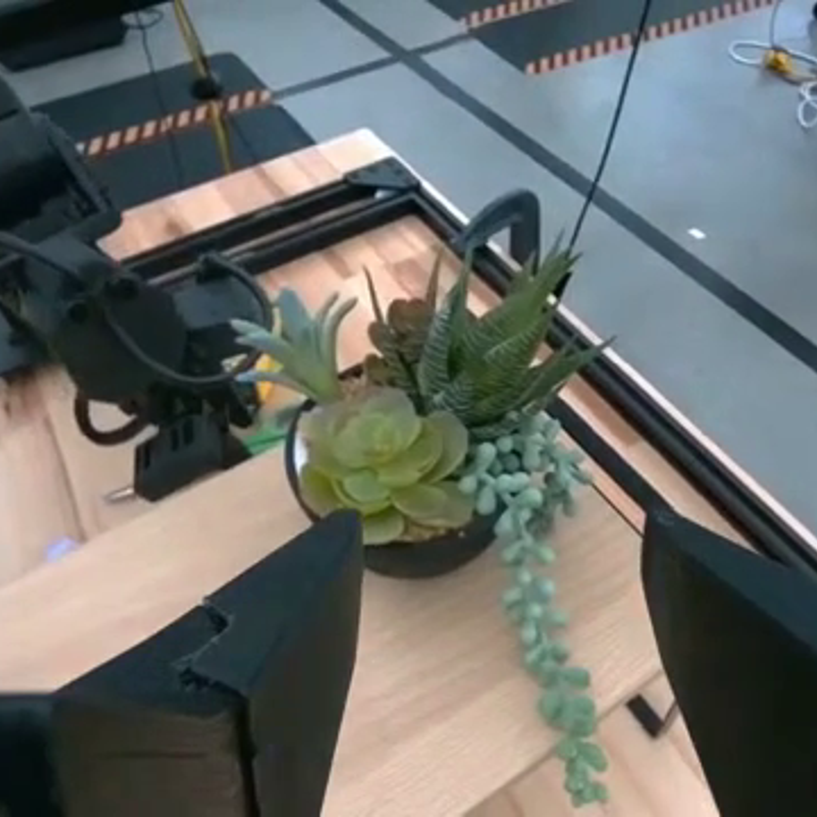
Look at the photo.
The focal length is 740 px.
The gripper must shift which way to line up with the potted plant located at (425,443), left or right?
left

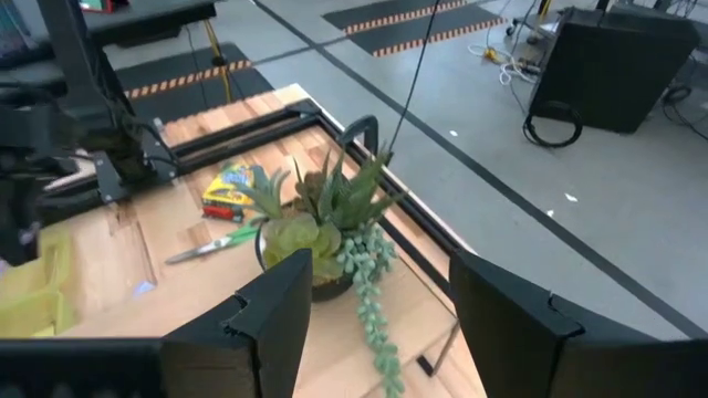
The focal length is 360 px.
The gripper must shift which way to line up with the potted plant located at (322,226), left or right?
left

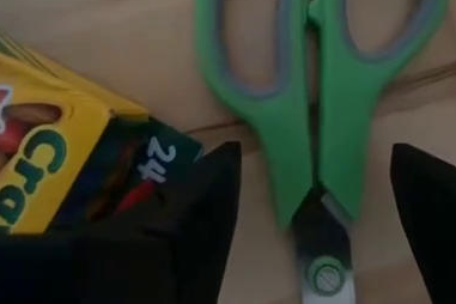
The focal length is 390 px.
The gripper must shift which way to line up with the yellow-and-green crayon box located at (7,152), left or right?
left

